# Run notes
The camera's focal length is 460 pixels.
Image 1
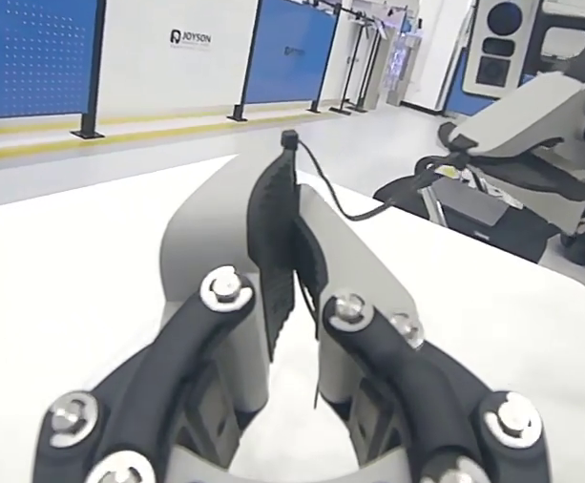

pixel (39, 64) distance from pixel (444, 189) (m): 1.9
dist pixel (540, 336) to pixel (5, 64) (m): 2.3
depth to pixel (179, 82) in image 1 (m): 2.9
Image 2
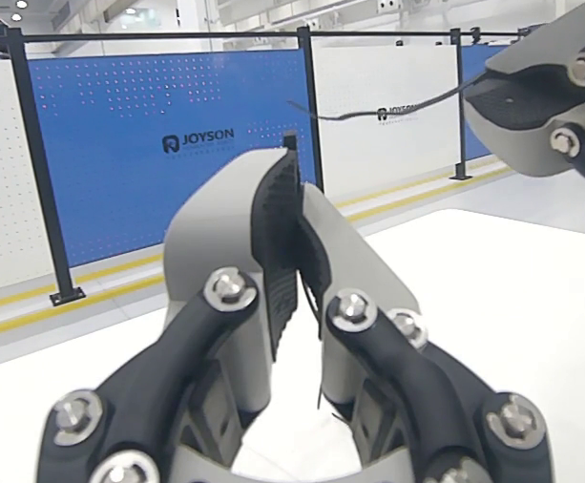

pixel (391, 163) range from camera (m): 3.0
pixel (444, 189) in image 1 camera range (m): 1.3
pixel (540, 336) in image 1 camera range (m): 0.5
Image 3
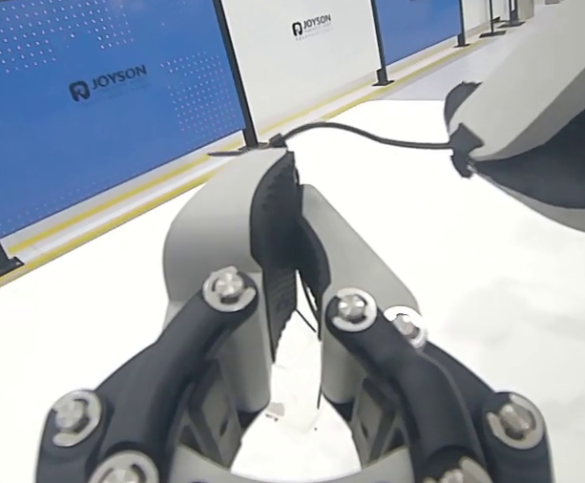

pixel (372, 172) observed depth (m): 0.5
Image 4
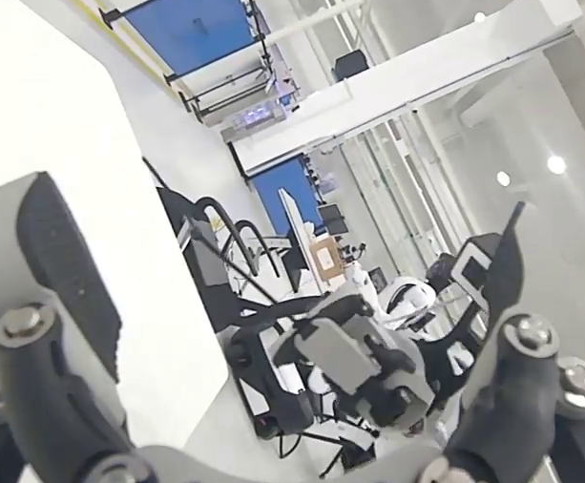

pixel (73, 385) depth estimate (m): 0.1
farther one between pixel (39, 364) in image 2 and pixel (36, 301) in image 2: pixel (36, 301) in image 2
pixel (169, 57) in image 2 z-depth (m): 2.0
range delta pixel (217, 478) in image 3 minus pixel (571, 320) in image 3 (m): -0.2
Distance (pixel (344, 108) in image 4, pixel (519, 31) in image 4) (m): 2.3
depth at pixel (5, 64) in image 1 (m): 1.9
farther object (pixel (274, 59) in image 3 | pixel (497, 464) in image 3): pixel (274, 59) in image 3
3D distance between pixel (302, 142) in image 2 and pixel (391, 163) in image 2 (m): 0.7
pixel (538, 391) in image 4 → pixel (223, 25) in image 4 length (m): 4.2
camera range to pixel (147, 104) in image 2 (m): 2.0
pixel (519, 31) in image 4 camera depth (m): 5.3
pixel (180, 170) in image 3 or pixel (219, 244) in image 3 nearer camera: pixel (219, 244) in image 3
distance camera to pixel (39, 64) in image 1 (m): 2.0
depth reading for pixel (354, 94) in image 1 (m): 5.2
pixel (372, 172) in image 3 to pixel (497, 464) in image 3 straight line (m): 0.5
